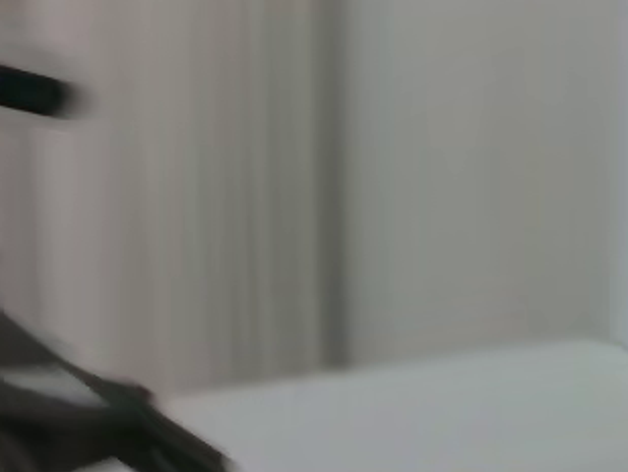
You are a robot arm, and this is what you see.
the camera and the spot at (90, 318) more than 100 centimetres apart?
Yes
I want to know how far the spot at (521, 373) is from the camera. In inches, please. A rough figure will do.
Roughly 34 inches
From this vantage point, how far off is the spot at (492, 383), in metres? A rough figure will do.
Roughly 0.84 metres
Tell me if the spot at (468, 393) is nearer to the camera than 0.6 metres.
No
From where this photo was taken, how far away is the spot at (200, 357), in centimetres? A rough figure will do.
Roughly 189 centimetres
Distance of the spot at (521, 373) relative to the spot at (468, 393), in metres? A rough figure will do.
Roughly 0.06 metres
